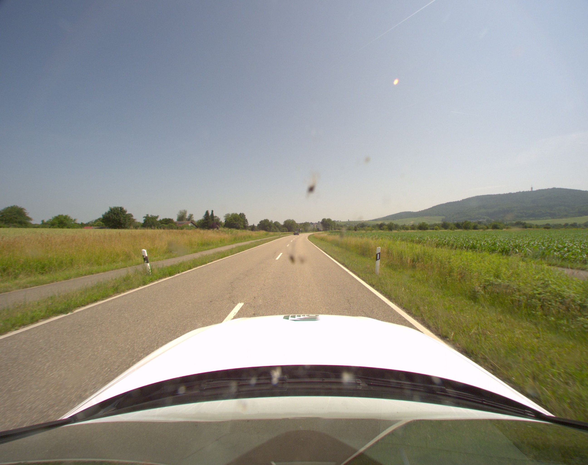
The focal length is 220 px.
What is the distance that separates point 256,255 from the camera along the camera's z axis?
14.3 meters

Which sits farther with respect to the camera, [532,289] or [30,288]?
[30,288]

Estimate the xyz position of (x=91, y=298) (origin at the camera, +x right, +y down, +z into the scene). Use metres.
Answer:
(-4.60, 1.48, 4.90)

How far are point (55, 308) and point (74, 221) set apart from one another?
336 ft

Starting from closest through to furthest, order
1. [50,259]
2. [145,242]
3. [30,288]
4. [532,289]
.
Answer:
[532,289] → [30,288] → [50,259] → [145,242]

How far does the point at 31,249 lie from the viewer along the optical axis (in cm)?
891

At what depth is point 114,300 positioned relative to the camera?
5.06m

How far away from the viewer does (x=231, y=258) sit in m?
13.0

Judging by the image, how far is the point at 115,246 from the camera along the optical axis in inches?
501

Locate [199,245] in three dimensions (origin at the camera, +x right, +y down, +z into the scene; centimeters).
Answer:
(-1042, 152, 2322)

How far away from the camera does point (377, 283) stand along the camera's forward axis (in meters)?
6.20

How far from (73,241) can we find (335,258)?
552 inches

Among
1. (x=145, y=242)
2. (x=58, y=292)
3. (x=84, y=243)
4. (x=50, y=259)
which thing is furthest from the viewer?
(x=145, y=242)

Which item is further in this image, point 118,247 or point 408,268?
point 118,247

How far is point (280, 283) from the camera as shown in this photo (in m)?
6.59

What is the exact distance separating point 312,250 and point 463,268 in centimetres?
1190

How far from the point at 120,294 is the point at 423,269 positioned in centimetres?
906

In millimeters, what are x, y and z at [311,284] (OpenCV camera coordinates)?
(392, 1535, 6473)

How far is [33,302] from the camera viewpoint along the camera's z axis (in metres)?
5.11

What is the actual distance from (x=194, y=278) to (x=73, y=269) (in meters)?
7.34

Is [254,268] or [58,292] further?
[254,268]

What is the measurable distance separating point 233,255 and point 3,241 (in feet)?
32.4

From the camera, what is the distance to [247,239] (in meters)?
42.0
